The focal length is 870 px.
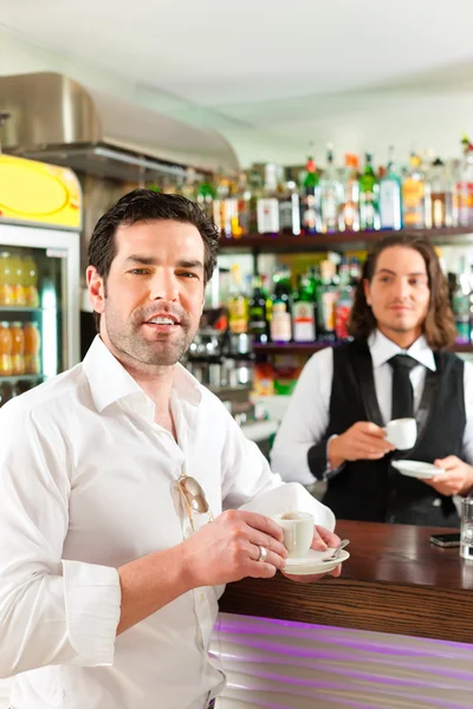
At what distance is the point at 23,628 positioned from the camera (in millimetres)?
1243

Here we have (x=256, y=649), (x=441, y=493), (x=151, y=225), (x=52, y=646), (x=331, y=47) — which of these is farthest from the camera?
(x=331, y=47)

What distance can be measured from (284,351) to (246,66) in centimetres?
169

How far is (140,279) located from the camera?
1518mm

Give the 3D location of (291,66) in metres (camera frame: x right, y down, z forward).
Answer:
(0.33, -1.71, 5.19)

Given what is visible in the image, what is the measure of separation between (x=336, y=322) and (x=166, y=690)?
362cm

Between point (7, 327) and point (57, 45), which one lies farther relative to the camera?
point (57, 45)

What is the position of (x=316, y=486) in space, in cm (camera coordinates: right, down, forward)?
(41, 68, 450)

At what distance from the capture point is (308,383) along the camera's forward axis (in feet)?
9.52

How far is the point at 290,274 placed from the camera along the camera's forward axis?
18.6 feet

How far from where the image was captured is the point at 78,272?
4062 millimetres

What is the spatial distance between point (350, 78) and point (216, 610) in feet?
14.7

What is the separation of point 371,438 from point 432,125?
405cm

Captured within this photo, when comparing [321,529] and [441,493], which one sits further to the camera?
[441,493]

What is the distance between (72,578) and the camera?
4.17 feet

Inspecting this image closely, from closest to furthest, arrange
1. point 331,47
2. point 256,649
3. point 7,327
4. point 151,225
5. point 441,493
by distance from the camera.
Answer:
point 151,225, point 256,649, point 441,493, point 7,327, point 331,47

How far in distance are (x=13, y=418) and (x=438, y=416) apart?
1.70 meters

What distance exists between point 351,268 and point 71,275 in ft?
5.80

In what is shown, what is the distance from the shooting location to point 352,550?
197 cm

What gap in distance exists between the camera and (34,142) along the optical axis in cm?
434

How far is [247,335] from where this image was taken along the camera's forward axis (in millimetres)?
5141

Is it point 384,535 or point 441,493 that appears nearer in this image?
point 384,535

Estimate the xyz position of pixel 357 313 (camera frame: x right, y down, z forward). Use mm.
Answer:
(419, -141, 3021)
